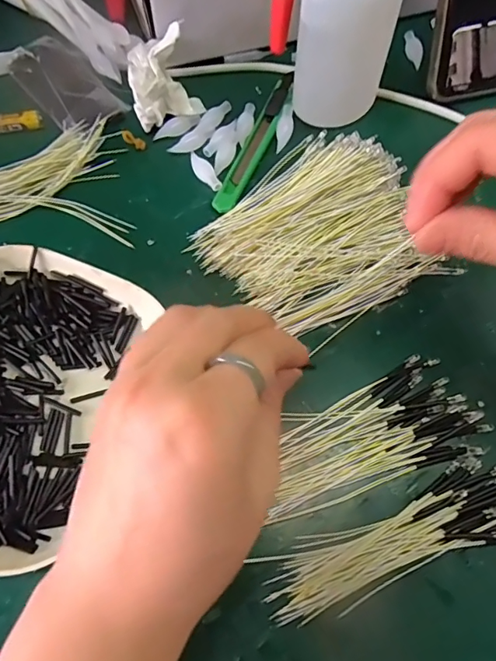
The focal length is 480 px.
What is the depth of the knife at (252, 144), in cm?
30.5
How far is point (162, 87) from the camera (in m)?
0.284
